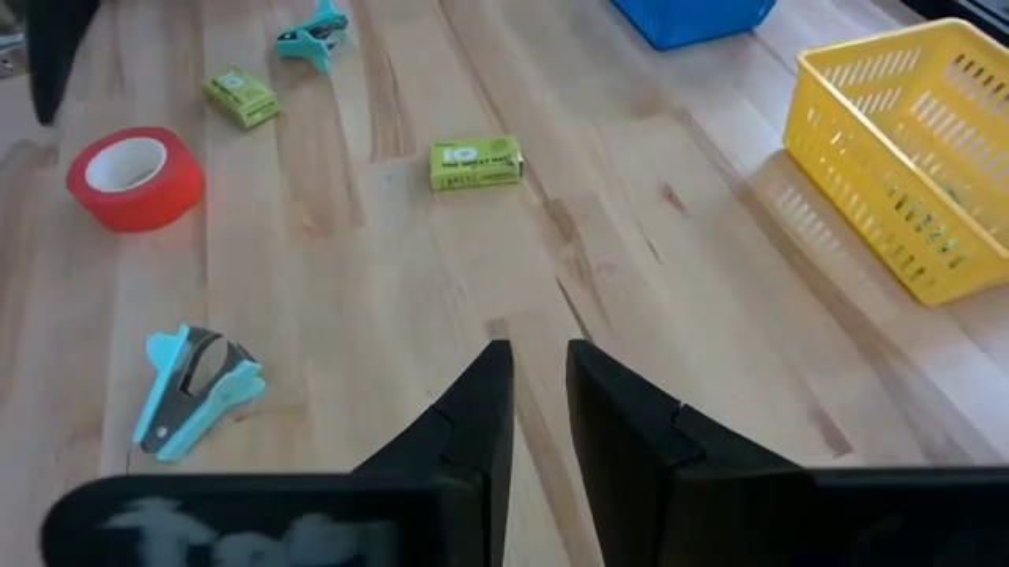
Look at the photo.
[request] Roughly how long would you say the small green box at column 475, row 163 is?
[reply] It's about 5.2 cm long.
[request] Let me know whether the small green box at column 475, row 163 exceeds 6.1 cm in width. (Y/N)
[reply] N.
